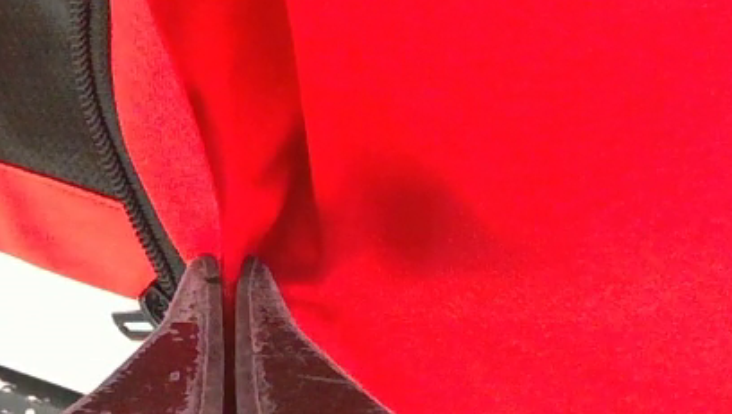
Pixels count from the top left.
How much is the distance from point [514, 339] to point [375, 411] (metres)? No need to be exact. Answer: 0.10 m
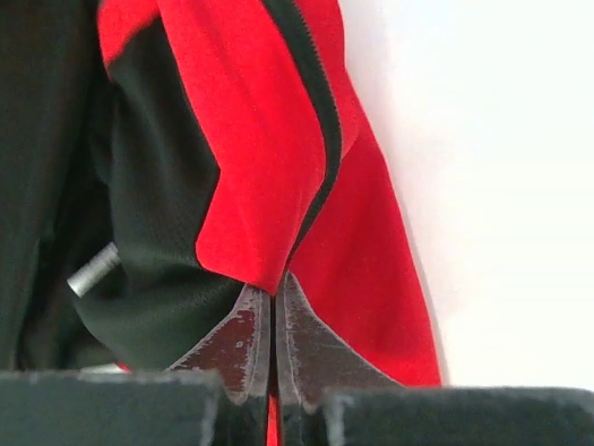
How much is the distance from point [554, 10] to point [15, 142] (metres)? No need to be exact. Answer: 0.40 m
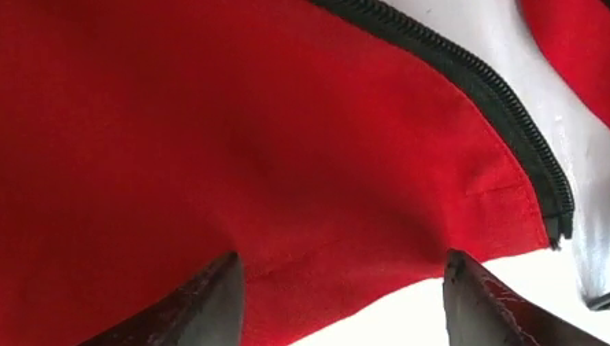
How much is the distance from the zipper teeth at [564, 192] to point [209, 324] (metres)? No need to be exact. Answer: 0.10 m
